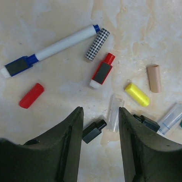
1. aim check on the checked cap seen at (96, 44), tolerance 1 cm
nope
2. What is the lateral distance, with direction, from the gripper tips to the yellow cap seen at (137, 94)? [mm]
41 to the right
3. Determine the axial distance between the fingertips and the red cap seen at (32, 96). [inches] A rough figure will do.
1
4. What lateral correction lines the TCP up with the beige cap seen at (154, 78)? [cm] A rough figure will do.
6 to the right
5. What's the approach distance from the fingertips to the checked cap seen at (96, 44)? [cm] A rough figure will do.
7
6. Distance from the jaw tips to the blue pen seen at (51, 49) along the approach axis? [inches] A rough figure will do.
2
